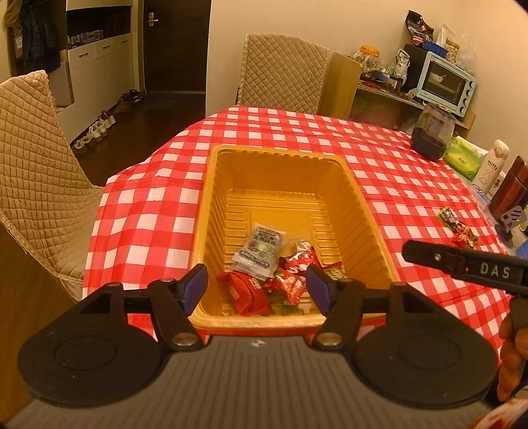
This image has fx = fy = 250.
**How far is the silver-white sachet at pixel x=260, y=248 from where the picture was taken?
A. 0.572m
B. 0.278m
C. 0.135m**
B

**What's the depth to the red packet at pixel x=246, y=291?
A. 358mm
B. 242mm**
B

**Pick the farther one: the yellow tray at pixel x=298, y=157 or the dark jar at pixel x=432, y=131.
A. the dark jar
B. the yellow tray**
A

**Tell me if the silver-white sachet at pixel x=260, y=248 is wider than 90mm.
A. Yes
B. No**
B

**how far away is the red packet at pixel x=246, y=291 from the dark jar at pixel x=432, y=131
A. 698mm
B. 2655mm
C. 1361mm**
A

